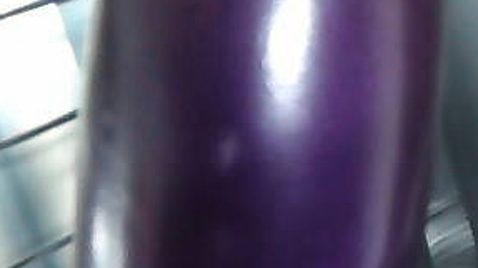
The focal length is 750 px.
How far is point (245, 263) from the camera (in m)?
0.07
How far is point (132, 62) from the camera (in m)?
0.07
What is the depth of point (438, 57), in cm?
7.9
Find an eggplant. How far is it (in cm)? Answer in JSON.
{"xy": [265, 37], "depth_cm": 6.9}
